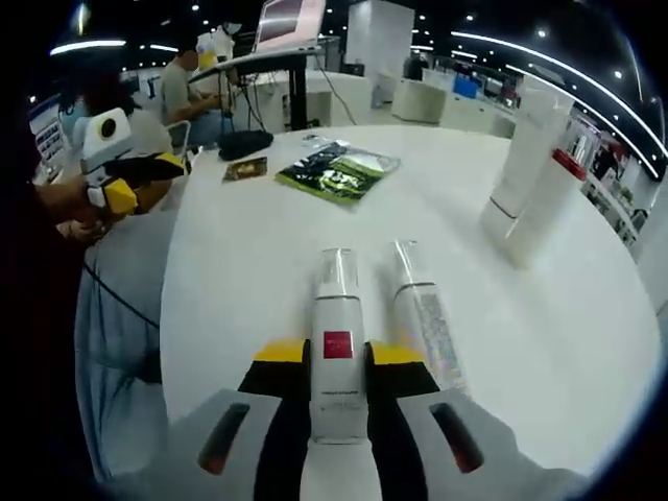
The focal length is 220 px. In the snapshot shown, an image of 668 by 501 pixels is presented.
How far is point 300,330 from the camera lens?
0.461 ft

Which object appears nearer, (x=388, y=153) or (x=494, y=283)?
(x=494, y=283)

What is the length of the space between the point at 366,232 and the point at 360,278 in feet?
0.174

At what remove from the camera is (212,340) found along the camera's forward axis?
128mm

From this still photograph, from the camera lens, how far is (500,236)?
207 mm

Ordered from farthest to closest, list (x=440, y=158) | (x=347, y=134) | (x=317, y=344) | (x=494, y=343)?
(x=347, y=134) → (x=440, y=158) → (x=494, y=343) → (x=317, y=344)

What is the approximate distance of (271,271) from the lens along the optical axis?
172 millimetres

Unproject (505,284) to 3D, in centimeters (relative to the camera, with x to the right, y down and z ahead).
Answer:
(16.2, 3.8, 16.8)

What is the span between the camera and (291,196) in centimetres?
24.2

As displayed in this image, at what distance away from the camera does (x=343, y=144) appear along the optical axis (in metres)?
0.349

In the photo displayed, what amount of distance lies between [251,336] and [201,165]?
0.313 meters

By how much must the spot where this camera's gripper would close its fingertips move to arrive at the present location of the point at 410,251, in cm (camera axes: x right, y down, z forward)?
(4.2, -5.1, 3.0)

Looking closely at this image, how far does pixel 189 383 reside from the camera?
0.337 ft

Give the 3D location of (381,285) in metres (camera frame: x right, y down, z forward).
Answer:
(0.033, 0.031, 0.168)

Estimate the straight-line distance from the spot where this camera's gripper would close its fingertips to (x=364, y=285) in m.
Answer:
0.047

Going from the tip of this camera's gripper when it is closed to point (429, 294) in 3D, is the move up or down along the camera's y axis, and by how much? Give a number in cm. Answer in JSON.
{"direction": "up", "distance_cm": 2.4}

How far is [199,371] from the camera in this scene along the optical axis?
11.1 centimetres

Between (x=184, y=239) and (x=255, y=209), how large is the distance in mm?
86

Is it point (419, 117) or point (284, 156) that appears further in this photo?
point (419, 117)

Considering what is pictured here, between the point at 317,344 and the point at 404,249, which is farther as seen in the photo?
the point at 404,249

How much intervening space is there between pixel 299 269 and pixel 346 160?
0.638 feet

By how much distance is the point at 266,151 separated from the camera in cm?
33.0

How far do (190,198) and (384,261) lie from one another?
0.829ft

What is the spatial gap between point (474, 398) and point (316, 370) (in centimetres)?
11.3

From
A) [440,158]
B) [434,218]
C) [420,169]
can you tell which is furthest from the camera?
[440,158]

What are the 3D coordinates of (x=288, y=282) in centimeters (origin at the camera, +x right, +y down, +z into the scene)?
(-3.9, 2.8, 16.6)

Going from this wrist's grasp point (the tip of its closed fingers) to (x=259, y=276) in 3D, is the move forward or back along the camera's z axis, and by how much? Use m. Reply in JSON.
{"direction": "forward", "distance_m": 0.041}
